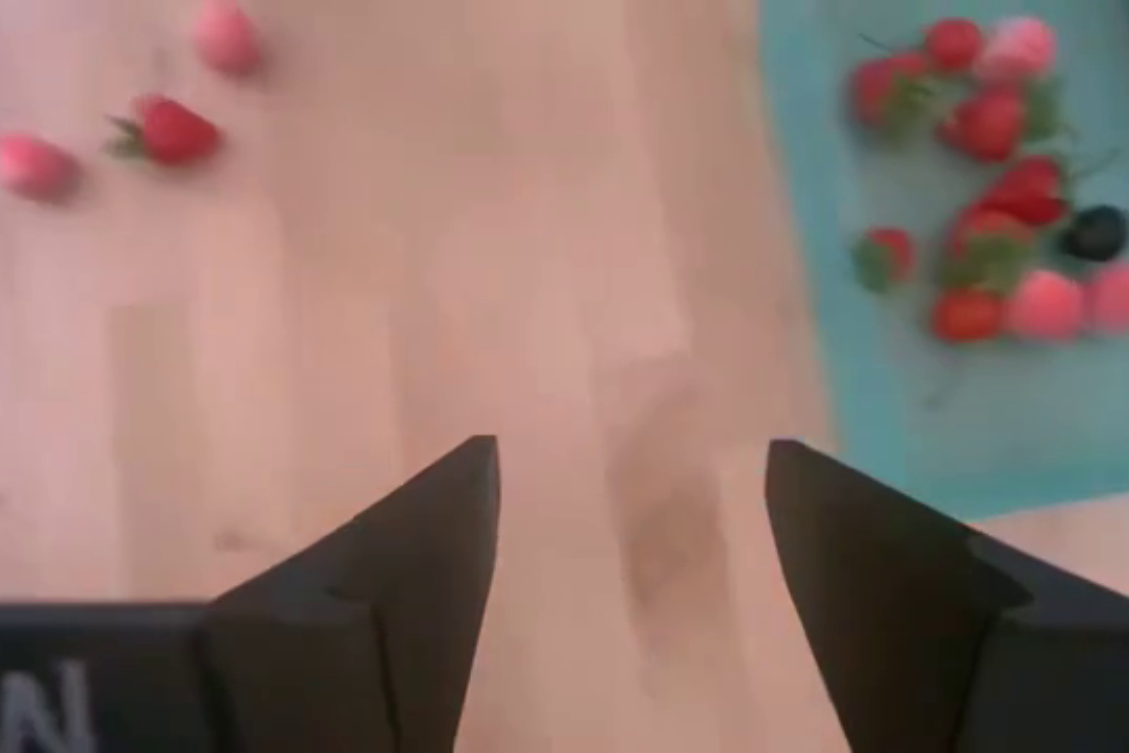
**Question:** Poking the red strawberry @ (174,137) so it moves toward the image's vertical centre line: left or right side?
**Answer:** left

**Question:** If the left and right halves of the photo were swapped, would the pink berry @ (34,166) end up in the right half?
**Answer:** yes

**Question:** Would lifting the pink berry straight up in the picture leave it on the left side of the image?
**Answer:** yes

